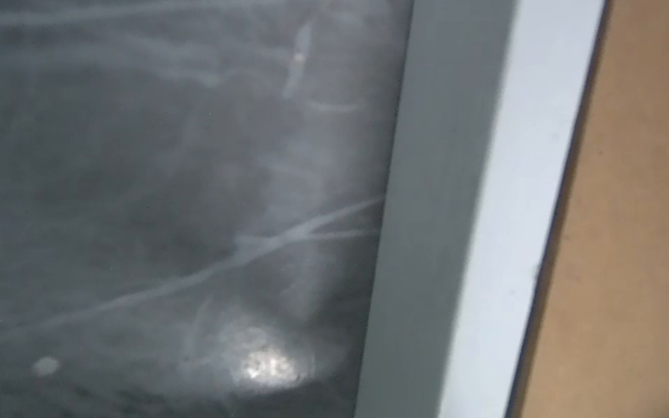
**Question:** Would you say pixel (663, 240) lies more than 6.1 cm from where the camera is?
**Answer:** Yes.

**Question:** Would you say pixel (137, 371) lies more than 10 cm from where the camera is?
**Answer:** No.

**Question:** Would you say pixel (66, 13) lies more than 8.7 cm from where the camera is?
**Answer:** No.

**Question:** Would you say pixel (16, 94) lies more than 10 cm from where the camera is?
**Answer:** No.

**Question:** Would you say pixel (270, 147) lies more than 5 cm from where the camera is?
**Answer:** Yes.

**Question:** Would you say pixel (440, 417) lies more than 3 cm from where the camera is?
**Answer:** Yes.

